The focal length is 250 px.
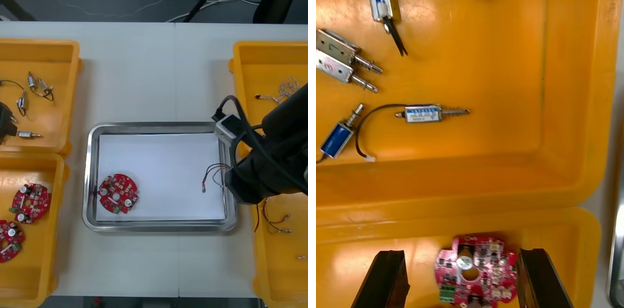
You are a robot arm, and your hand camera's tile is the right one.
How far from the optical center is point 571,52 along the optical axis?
0.171 m

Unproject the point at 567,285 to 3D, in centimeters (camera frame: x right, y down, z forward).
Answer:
(8.3, 11.2, 22.2)

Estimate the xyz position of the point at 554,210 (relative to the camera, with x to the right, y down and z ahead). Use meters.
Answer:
(0.060, 0.040, 0.184)

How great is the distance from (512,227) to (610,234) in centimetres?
15.1

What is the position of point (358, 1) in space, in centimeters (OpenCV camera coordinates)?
(-8.6, -11.6, 18.2)

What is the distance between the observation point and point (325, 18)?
0.602ft

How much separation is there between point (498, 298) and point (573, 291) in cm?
8.7

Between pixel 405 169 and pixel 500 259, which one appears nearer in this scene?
pixel 405 169

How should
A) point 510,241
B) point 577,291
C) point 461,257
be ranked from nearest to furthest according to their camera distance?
point 577,291 < point 461,257 < point 510,241

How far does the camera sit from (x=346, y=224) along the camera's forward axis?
0.562ft

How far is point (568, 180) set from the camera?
18.5 cm

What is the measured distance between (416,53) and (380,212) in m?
0.126

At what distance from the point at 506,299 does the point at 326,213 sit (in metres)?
0.201

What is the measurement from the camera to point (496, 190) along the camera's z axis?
7.03 inches

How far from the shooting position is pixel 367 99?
0.680 feet

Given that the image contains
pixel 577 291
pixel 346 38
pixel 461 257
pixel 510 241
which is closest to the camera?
pixel 346 38

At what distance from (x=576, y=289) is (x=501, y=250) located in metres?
0.071

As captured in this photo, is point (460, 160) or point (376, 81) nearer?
point (376, 81)

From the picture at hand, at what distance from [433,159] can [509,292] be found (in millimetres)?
160

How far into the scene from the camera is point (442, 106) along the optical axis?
0.216 metres

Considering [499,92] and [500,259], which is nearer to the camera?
[499,92]

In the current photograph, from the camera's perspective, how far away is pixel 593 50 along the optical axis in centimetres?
15.0

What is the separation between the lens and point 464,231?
183mm
